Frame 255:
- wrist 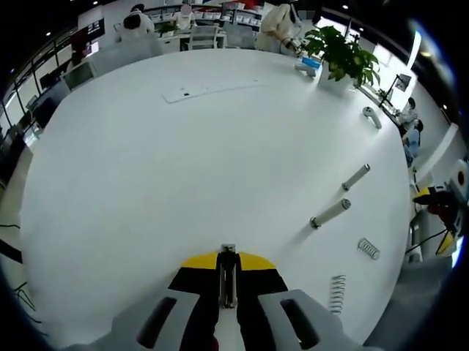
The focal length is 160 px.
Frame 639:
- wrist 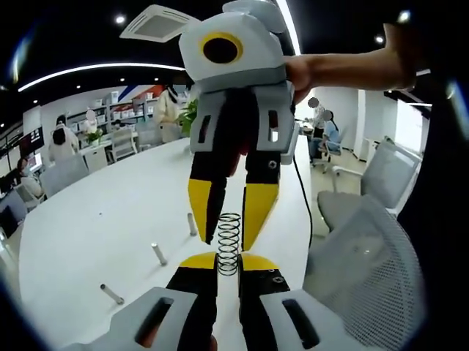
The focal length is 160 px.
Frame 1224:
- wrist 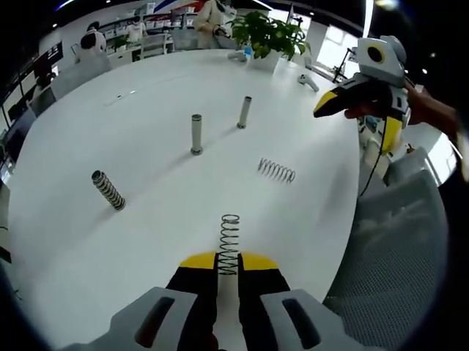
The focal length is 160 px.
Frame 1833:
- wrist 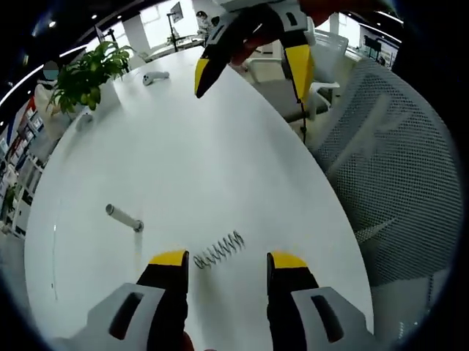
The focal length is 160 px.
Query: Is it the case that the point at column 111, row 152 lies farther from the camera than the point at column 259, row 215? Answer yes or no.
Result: Yes.
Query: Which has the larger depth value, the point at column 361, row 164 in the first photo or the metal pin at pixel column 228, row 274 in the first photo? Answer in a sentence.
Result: It's the point at column 361, row 164 in the first photo.
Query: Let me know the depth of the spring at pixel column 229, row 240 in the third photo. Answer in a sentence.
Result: I'd say 0.151 metres.
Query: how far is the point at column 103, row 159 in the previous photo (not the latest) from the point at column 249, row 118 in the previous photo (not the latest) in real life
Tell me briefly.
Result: Roughly 0.274 metres in a straight line.
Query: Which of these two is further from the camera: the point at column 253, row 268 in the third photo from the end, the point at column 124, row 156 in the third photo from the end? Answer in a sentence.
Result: The point at column 124, row 156 in the third photo from the end is further.
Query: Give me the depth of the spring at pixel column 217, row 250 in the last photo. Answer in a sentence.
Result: The camera is 0.147 metres from the spring at pixel column 217, row 250 in the last photo.
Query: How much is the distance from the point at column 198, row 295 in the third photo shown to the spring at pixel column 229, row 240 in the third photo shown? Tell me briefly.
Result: Just about 0.096 metres.
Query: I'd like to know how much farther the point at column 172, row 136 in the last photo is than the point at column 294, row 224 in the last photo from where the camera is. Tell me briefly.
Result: Something like 0.103 metres.
